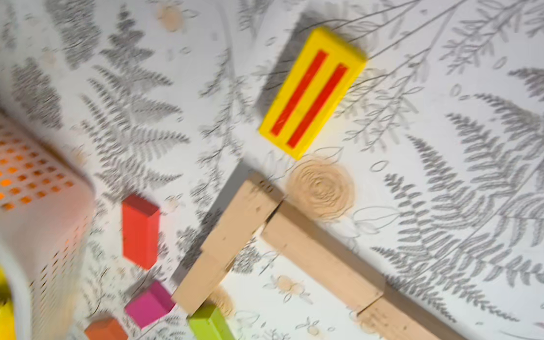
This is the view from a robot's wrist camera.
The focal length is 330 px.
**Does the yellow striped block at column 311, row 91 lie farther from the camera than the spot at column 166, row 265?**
No.

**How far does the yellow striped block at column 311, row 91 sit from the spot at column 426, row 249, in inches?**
4 in.

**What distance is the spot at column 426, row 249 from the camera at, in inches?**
8 in.

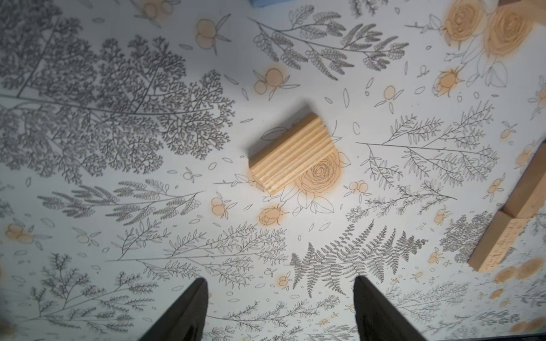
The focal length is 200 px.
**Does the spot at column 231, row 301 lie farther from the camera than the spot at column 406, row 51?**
Yes.

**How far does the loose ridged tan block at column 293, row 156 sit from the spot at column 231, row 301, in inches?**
7 in.

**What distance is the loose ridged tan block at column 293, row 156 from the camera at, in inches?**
6 in.

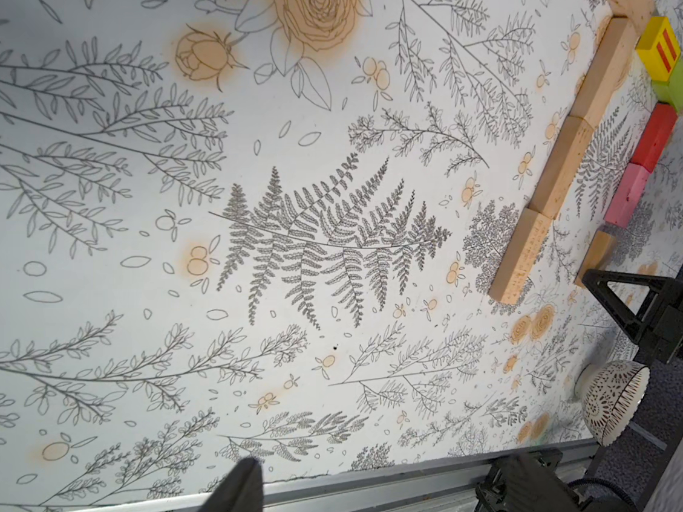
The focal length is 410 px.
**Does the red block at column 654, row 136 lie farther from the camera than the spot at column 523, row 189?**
Yes.

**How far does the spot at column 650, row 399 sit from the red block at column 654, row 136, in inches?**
21 in.

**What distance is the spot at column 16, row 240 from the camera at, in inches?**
6 in.

